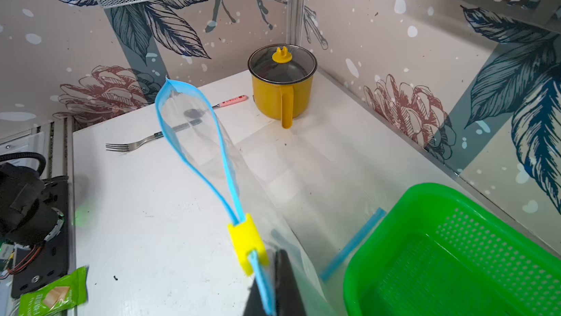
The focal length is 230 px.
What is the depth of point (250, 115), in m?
0.63
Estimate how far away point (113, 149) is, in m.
0.54
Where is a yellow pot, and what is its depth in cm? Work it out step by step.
Location: (281, 65)
Opposite edges: (252, 78), (310, 91)
Size in the image = sqrt((310 - 252)**2 + (91 - 78)**2) = 59 px
Real size ~ 14.5 cm
Depth = focal length * real size / size in the image = 230 * 14.5 / 59 = 56.5 cm
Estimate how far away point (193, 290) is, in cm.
36.9
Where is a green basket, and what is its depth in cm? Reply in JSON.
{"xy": [443, 266], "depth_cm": 38.7}
